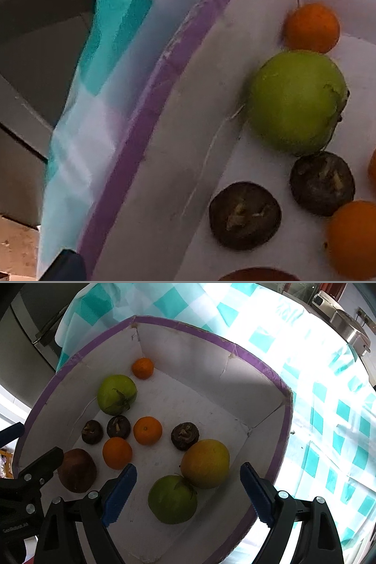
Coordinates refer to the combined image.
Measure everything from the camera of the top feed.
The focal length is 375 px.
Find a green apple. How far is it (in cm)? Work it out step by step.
Location: (295, 102)
Opposite edges: (277, 151), (311, 51)
Size in the image = sqrt((311 - 277)^2 + (151 - 51)^2) = 106 px
True size: about 6.1 cm
Distance from the camera = focal length * true size / size in the image = 375 * 6.1 / 106 = 21.6 cm
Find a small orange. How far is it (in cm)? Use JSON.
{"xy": [312, 27], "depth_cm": 25.1}
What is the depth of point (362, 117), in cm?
25.6
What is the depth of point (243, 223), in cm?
20.9
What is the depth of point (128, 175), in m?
0.135
